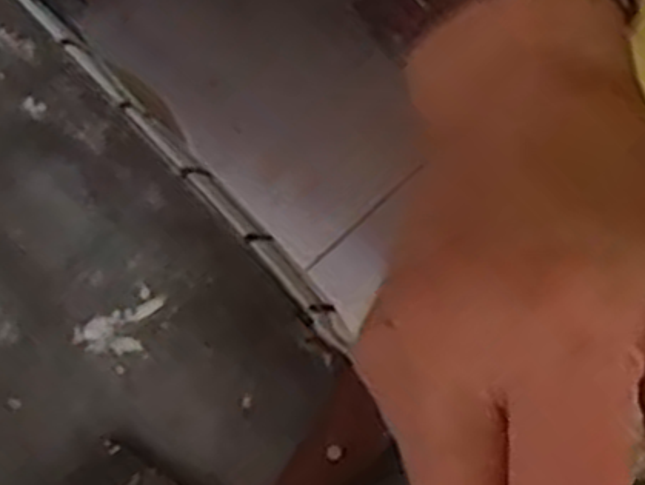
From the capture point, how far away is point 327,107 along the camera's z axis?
55.14 inches

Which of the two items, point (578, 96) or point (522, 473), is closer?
point (522, 473)

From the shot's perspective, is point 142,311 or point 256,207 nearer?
point 142,311

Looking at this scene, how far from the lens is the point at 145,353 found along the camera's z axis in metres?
0.482

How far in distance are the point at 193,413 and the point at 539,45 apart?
259mm

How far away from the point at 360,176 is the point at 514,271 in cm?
115.1

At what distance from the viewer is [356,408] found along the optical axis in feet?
1.471

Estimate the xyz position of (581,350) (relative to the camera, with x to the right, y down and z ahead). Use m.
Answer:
(0.049, 0.020, 0.211)

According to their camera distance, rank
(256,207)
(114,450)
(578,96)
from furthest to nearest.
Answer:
1. (256,207)
2. (114,450)
3. (578,96)

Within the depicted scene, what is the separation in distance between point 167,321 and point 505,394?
284 mm

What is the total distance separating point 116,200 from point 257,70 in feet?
3.034

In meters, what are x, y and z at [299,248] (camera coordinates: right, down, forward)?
(-0.026, 0.007, 1.319)

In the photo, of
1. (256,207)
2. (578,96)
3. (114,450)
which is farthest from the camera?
(256,207)

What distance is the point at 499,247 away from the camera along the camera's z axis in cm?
23.1

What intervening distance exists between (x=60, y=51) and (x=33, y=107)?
0.094ft

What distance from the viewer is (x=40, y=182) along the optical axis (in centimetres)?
50.1

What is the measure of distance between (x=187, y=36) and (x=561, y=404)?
123.2cm

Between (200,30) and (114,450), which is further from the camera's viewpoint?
(200,30)

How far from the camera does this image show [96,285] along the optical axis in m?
0.491

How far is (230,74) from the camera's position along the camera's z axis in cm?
139.9

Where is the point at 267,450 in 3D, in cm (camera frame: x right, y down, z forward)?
(-2.3, 8.6, 47.1)

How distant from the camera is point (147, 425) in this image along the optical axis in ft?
1.555

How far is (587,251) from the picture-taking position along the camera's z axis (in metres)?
0.223
